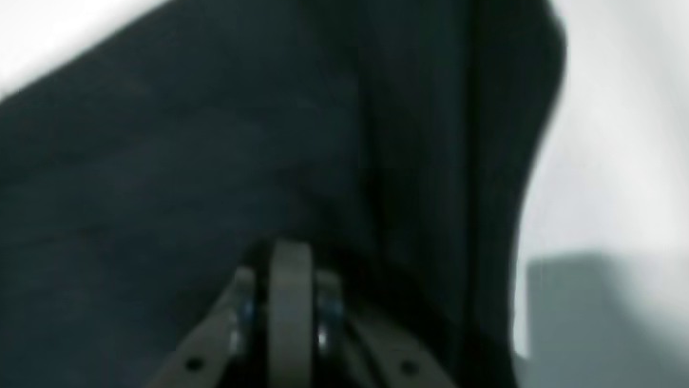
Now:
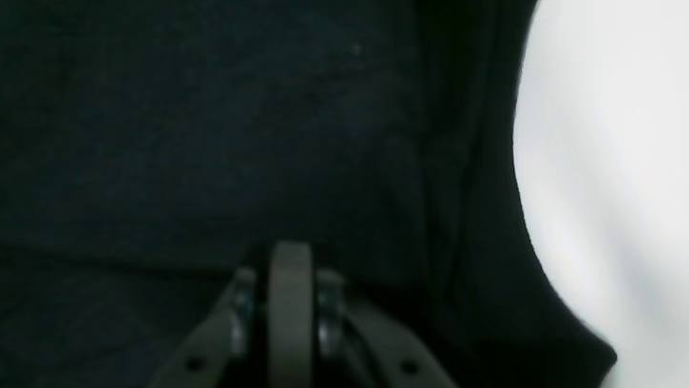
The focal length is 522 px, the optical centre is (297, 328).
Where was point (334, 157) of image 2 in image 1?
hidden
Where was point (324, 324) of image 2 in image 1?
on the gripper
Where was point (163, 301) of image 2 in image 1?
out of view
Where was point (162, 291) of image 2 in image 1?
out of view
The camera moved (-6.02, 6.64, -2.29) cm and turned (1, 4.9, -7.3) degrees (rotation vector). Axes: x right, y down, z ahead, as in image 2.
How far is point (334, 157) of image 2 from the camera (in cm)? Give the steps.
In image 1: hidden, so can't triangulate
Estimated depth: about 17.0 cm
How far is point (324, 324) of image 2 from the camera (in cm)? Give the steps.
In image 1: it moves with the camera, so can't triangulate
Estimated depth: about 9.3 cm
